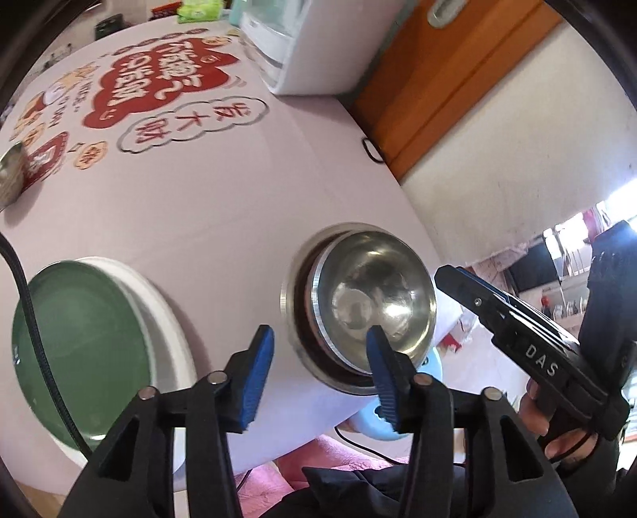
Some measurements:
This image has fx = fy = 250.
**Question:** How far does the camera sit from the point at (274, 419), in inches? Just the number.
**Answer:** 8

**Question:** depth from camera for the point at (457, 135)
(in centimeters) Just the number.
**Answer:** 23

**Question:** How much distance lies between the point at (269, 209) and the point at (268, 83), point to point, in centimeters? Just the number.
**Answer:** 24

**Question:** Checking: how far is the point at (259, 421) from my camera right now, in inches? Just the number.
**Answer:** 7

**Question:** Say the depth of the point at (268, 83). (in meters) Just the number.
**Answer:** 0.30

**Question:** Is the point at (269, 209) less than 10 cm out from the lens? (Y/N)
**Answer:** N

